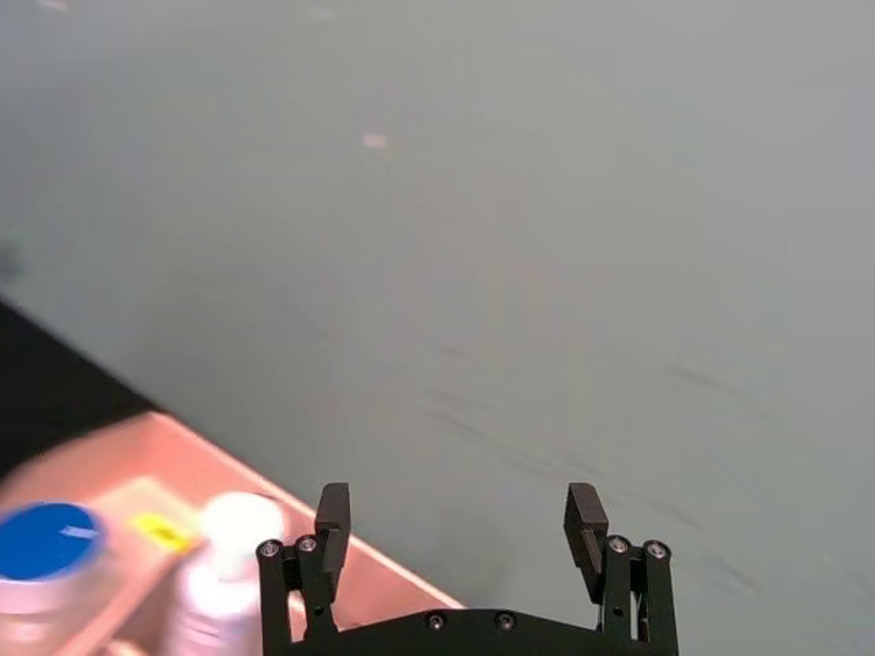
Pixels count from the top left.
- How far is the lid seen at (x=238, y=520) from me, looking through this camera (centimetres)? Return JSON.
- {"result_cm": 25.2}
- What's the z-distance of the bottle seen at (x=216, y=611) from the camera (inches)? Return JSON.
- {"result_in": 9.7}
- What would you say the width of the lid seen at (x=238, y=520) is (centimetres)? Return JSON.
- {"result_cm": 3.5}
